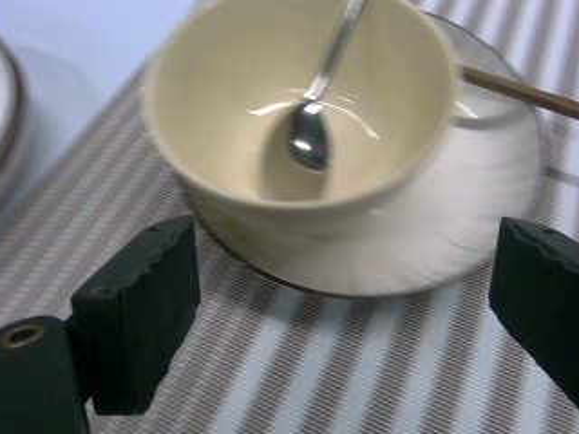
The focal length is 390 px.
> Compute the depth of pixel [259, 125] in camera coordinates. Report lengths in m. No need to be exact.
0.21 metres.
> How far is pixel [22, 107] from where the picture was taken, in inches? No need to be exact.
8 inches.
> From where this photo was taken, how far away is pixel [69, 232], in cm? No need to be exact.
21 centimetres.
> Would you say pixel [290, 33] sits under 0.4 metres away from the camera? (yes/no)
Yes.
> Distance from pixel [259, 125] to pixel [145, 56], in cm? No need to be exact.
11 centimetres.
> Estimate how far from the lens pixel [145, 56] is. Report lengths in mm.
267 millimetres.
